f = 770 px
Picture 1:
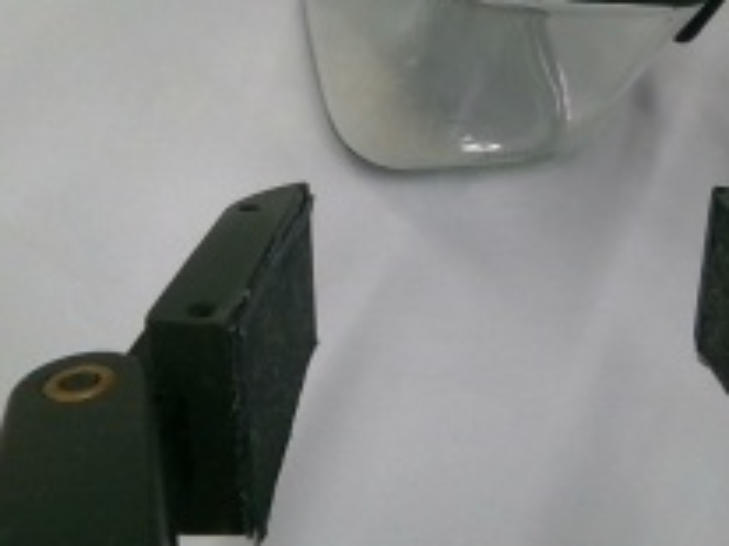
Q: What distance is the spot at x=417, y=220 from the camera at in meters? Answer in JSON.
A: {"answer_m": 0.187}
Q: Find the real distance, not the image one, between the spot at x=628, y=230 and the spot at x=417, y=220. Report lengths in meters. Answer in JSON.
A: {"answer_m": 0.059}
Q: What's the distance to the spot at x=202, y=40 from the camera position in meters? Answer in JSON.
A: {"answer_m": 0.193}
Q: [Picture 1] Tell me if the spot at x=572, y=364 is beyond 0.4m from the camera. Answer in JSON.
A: {"answer": false}
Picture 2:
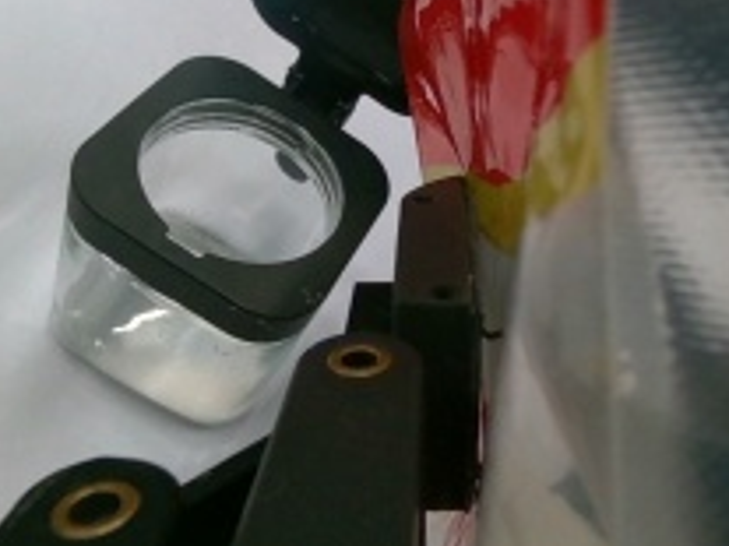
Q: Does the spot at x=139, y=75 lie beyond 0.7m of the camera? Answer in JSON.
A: {"answer": false}
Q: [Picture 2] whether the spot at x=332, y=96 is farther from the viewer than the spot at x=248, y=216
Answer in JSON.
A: {"answer": false}
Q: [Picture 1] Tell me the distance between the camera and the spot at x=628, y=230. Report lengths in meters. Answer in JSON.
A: {"answer_m": 0.200}
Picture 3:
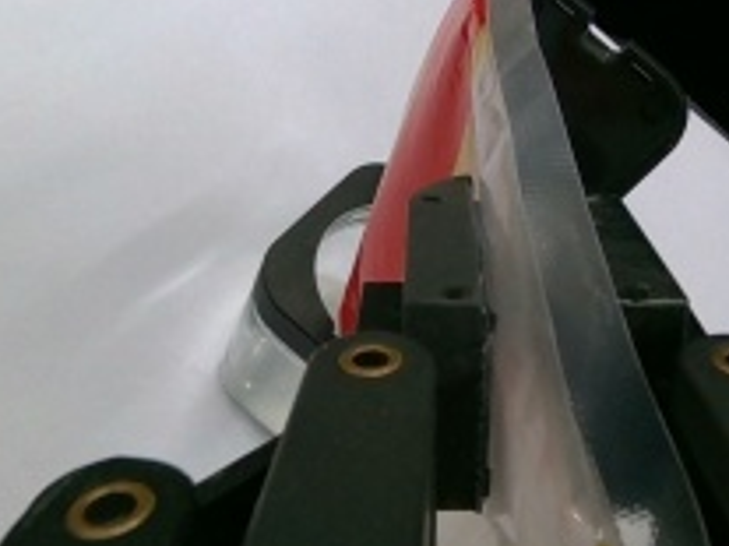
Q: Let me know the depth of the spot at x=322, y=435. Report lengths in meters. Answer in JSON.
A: {"answer_m": 0.068}
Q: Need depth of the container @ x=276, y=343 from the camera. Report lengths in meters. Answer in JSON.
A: {"answer_m": 0.235}
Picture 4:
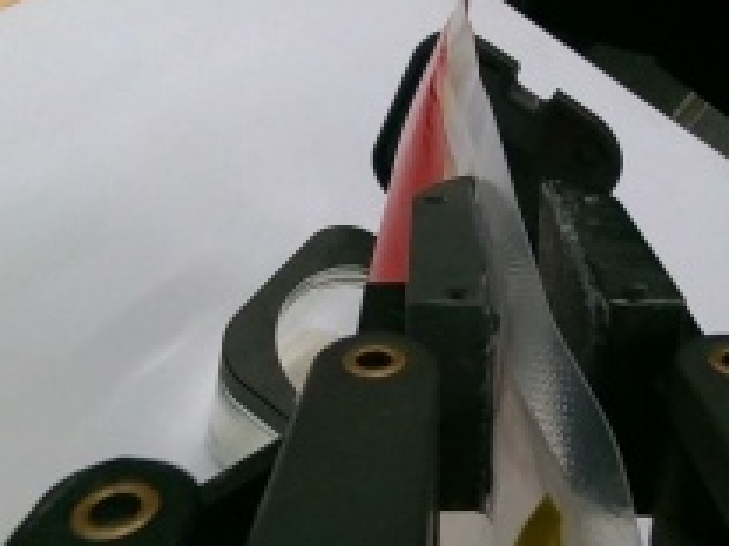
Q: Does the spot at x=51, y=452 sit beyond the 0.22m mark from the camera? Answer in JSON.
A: {"answer": true}
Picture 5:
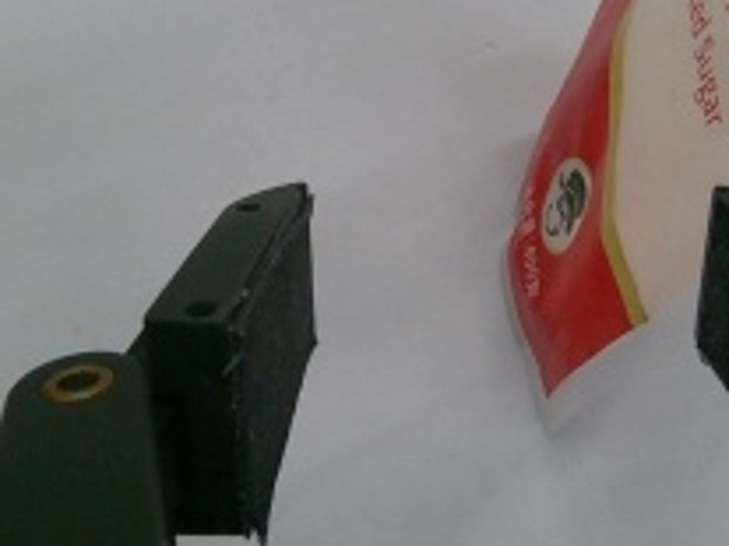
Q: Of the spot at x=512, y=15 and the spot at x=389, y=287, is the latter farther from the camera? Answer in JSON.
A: {"answer": false}
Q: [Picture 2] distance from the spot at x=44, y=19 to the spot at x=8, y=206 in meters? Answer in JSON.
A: {"answer_m": 0.094}
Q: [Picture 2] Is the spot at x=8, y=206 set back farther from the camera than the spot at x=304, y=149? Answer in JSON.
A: {"answer": true}
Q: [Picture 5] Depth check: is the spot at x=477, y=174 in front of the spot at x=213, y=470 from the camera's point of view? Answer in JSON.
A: {"answer": false}
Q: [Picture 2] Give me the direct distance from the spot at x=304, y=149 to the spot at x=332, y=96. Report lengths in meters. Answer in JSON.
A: {"answer_m": 0.019}
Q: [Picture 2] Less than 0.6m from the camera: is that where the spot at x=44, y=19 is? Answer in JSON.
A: {"answer": true}
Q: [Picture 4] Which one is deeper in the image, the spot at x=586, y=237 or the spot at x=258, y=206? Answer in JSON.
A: {"answer": "spot at x=258, y=206"}
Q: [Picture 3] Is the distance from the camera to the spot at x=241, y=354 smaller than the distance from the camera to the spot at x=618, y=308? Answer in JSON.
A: {"answer": false}
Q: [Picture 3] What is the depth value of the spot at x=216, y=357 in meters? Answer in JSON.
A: {"answer_m": 0.299}
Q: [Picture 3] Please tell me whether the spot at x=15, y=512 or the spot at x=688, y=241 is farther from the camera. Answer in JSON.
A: {"answer": "spot at x=688, y=241"}
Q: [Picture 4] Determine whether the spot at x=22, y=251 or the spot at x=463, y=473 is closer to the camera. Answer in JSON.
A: {"answer": "spot at x=463, y=473"}
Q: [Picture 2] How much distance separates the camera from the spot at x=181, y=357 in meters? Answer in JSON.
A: {"answer_m": 0.223}
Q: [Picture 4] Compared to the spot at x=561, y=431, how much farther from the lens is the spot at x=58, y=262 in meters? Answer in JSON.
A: {"answer_m": 0.249}
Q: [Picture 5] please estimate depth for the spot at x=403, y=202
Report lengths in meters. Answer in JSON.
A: {"answer_m": 0.210}
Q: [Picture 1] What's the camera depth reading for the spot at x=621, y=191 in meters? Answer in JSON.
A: {"answer_m": 0.205}
